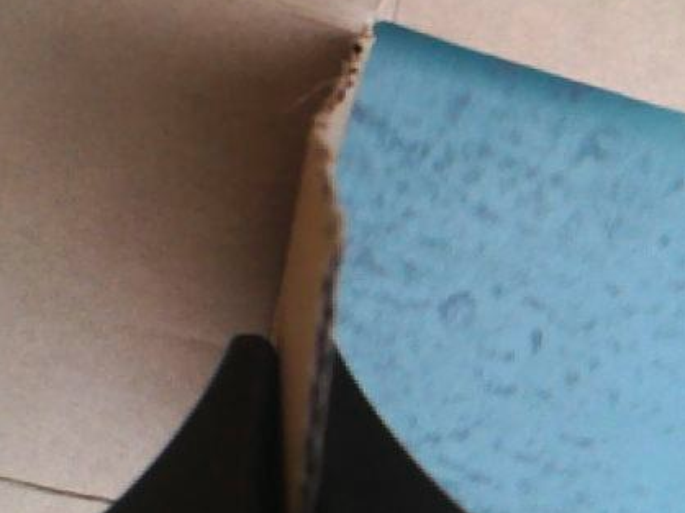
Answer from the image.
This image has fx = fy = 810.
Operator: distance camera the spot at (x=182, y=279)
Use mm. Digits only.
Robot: 167
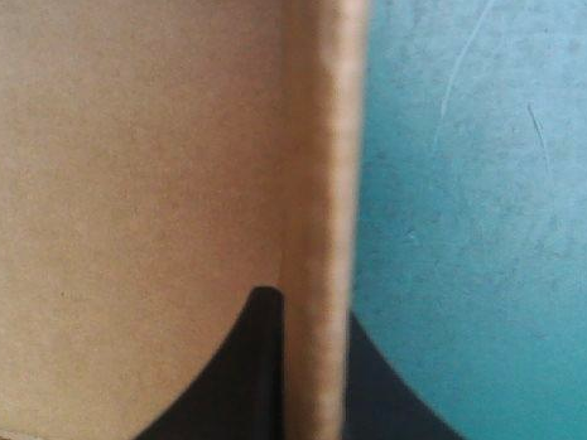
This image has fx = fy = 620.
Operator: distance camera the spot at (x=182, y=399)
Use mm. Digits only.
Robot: 83
